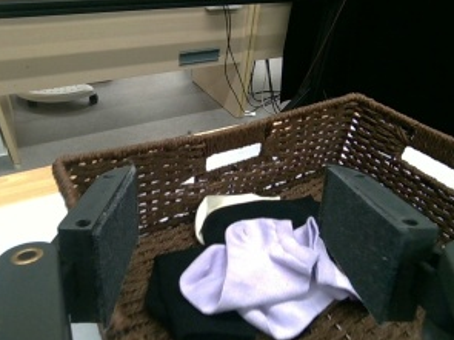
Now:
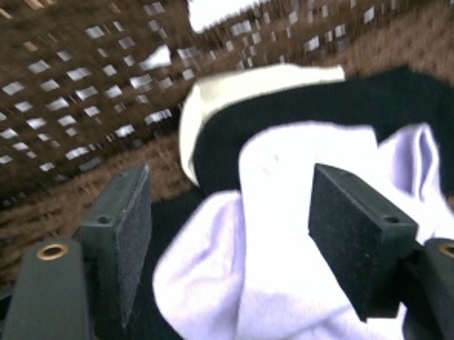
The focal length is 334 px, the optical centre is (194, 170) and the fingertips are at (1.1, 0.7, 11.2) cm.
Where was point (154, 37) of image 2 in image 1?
[190, 172]
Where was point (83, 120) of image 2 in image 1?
[150, 206]
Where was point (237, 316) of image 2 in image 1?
[221, 293]
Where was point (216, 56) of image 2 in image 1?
[216, 183]
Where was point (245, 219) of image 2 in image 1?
[227, 258]
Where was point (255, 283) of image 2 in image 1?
[230, 277]
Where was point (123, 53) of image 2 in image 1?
[175, 176]
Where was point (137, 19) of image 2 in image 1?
[184, 163]
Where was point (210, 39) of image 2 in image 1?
[214, 176]
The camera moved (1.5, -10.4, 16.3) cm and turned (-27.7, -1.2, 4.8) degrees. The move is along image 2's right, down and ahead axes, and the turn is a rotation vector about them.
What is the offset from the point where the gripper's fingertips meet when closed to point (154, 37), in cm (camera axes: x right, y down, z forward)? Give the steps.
In image 1: (190, 172)
Lens distortion: small
With the camera's turn undone = (190, 172) rotated by (27.7, 1.2, -4.8) degrees = (190, -3)
Shift in y = -3 − 37 = -40 px
Pixels from centre = -3 − 170 = -173 px
Depth = (focal length × move down − pixels from centre × move ahead) ÷ shift = (334 × (-10.4) − (-173) × 16.3) ÷ (-40) = (-3473.6 − (-2819.9)) ÷ (-40) = -653.7 ÷ (-40) = 16.3 cm
Right of the camera = (x − centre x) × depth ÷ focal length = (154 − 194) × 16.3 ÷ 334 = -2.0 cm
Down from the camera = (y − centre y) × depth ÷ focal length = (37 − 170) × 16.3 ÷ 334 = -6.5 cm
From the fingertips = (right, down, depth) − fingertips = (-2.0, -6.5, 16.3) − (1.1, 0.7, 11.2) = (-3.1, -7.2, 5.1) cm
Between the fingers? no
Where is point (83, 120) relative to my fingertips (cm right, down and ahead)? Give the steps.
In image 1: (150, 206)
Lens distortion: small
With the camera's turn undone = (150, 206) rotated by (27.7, 1.2, -4.8) degrees = (151, 42)
Shift in y = 42 − 120 = -78 px
Pixels from centre = 42 − 170 = -128 px
Depth = (focal length × move down − pixels from centre × move ahead) ÷ shift = (334 × (-10.4) − (-128) × 16.3) ÷ (-78) = (-3473.6 − (-2086.4)) ÷ (-78) = -1387.2 ÷ (-78) = 17.8 cm
Right of the camera = (x − centre x) × depth ÷ focal length = (83 − 194) × 17.8 ÷ 334 = -5.9 cm
Down from the camera = (y − centre y) × depth ÷ focal length = (120 − 170) × 17.8 ÷ 334 = -2.7 cm
From the fingertips = (right, down, depth) − fingertips = (-5.9, -2.7, 17.8) − (1.1, 0.7, 11.2) = (-7.0, -3.4, 6.6) cm
Between the fingers? no
